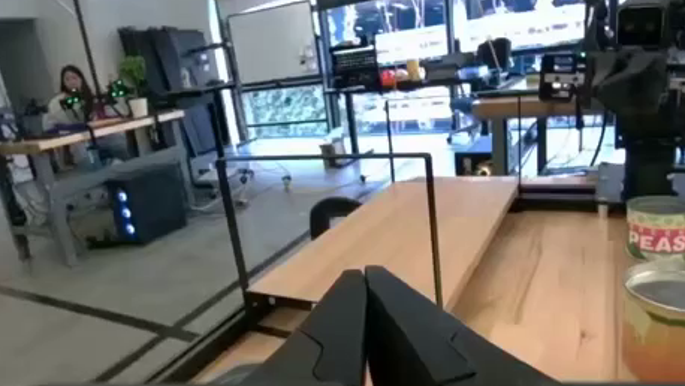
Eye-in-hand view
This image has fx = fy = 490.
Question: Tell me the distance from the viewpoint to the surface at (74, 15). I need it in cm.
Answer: 406.9

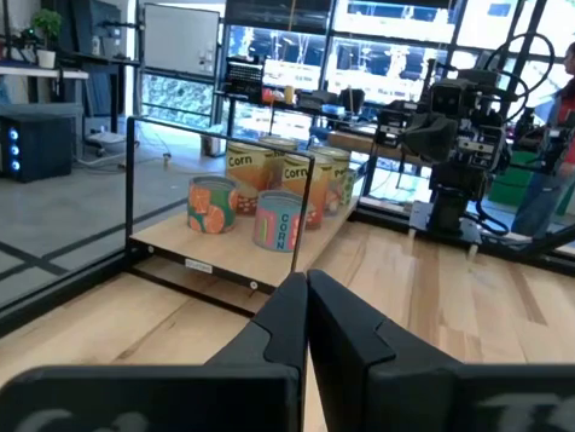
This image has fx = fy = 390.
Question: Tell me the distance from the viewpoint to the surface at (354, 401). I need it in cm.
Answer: 6.7

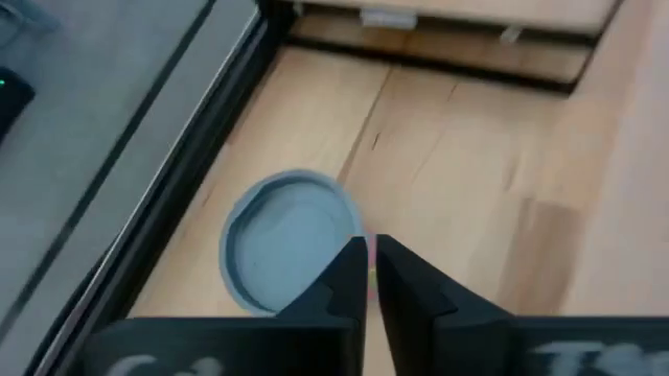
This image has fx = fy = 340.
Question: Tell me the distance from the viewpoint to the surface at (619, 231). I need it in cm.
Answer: 15.5

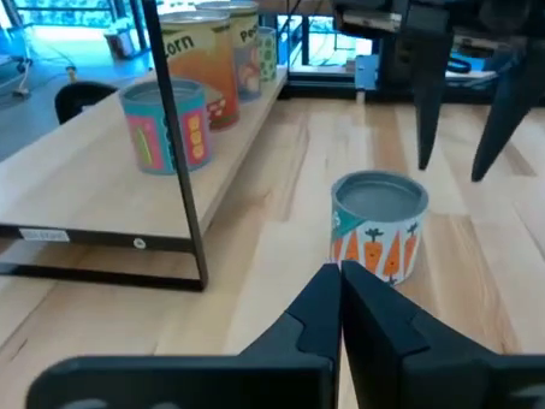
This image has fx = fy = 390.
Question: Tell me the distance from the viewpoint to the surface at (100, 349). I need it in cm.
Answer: 23.2

